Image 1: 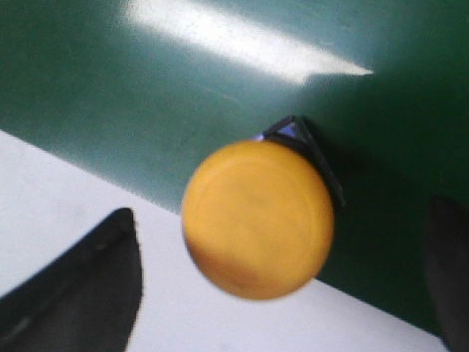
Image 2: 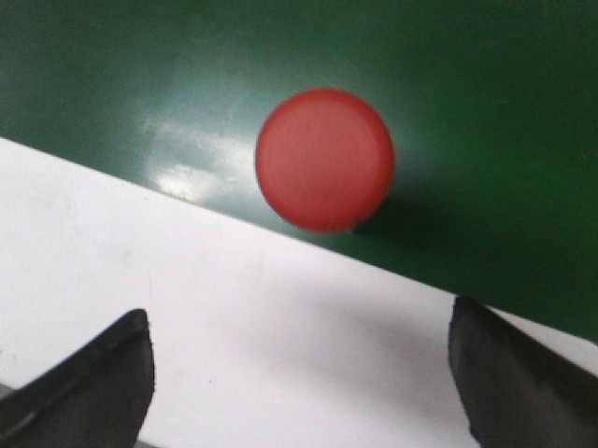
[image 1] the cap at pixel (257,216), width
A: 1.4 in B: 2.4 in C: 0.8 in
A
